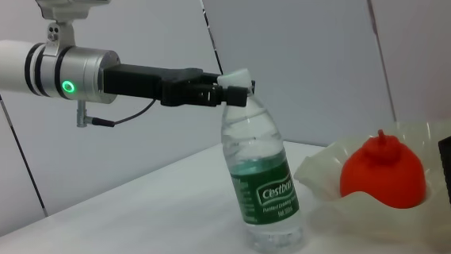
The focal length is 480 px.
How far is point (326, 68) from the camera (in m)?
0.692
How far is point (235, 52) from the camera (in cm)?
88.5
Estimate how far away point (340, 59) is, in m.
0.662
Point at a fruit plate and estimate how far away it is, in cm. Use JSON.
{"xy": [368, 217], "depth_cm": 43.8}
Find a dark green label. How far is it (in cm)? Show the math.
Pixel: (263, 183)
Opposite edges: (257, 161), (274, 222)
Apparent span = √((274 − 257)² + (222 − 161)²) = 63 px
Actual span ≈ 6.3 cm
Distance from the camera = focal length × actual span / apparent span = 480 × 6.3 / 63 = 48.0 cm
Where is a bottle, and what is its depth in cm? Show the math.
Pixel: (253, 144)
Opposite edges: (232, 73), (283, 253)
Apparent span = √((283 − 232)² + (253 − 73)²) = 187 px
Actual span ≈ 18.3 cm
Distance from the camera = focal length × actual span / apparent span = 480 × 18.3 / 187 = 47.0 cm
